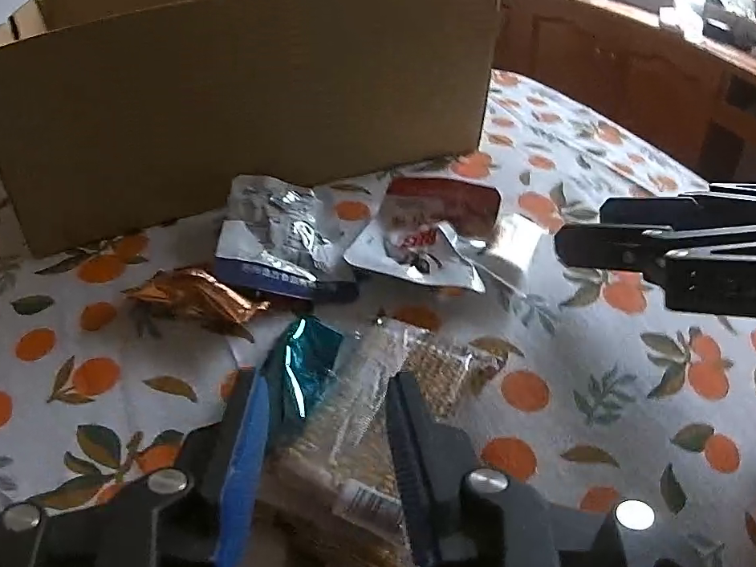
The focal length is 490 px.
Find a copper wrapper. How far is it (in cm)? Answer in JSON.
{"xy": [181, 291], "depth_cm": 20.6}
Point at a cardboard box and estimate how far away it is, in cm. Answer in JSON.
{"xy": [123, 96], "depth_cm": 21.6}
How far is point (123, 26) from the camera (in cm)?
19.3
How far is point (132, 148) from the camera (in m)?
0.236
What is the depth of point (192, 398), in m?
0.183
